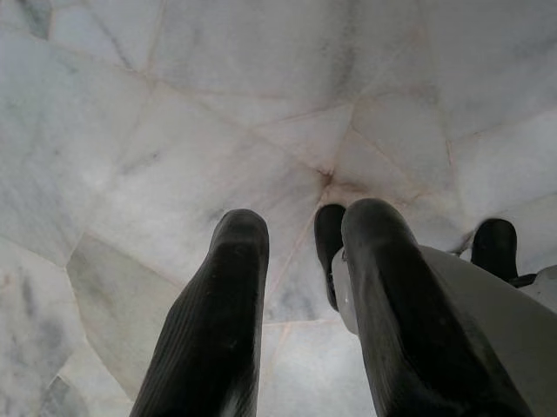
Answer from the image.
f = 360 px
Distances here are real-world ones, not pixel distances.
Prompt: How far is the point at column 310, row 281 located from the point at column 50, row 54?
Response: 64.8 cm

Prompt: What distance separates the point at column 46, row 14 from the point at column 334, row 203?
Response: 63.9 cm

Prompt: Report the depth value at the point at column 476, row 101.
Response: 61.5 cm

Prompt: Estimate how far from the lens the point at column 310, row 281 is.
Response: 65.8 cm

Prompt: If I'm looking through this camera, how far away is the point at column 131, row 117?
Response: 65.8 cm

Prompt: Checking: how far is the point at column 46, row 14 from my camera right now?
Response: 65.3 cm

